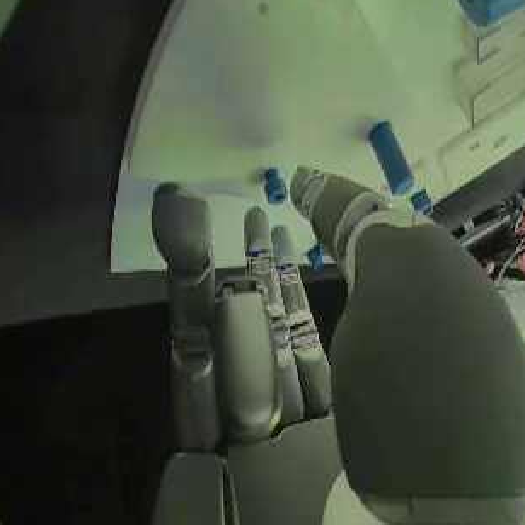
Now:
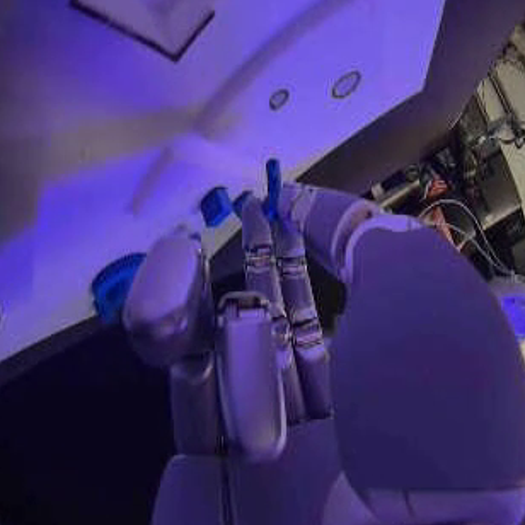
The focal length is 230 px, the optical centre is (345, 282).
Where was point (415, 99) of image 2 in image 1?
[523, 149]
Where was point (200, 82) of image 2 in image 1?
[454, 129]
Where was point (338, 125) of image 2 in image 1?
[485, 161]
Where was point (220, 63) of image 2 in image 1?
[464, 123]
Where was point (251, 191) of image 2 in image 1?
[430, 197]
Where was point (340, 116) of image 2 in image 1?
[489, 156]
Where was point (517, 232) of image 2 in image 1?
out of view
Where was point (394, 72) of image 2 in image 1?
[520, 131]
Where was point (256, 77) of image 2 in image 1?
[473, 132]
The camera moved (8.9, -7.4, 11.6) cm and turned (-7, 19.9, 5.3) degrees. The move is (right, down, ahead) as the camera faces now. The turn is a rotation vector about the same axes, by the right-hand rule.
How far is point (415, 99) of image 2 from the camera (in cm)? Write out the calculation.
Same point in image 1: (523, 149)
Lens distortion: too large to triangulate
Depth ≈ 23.2 cm
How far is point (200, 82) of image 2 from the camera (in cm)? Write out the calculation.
Same point in image 1: (454, 129)
Lens distortion: too large to triangulate
Depth ≈ 7.6 cm
